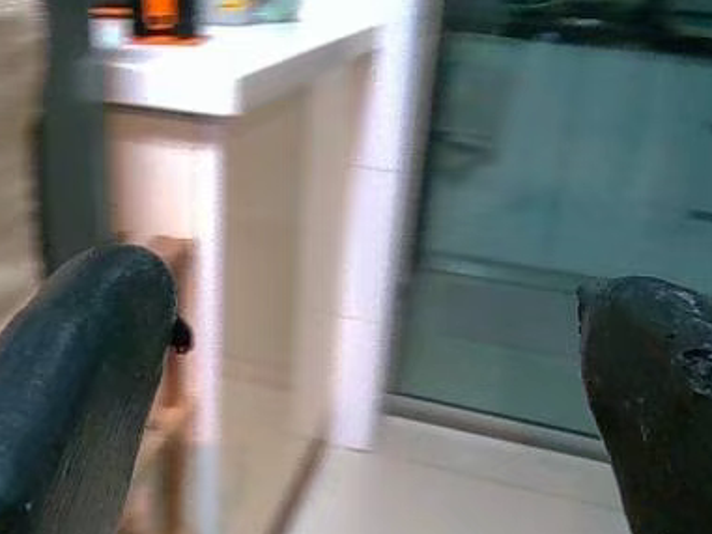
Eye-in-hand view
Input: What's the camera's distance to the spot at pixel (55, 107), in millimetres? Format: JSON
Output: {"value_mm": 485}
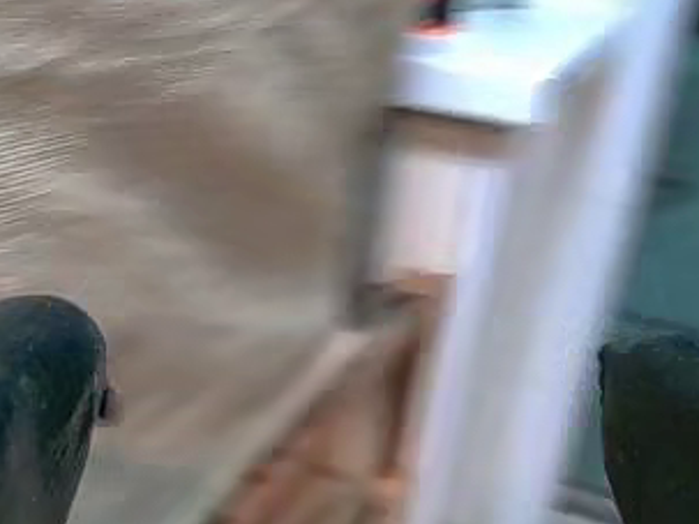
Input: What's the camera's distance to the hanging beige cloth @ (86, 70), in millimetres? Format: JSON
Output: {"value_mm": 236}
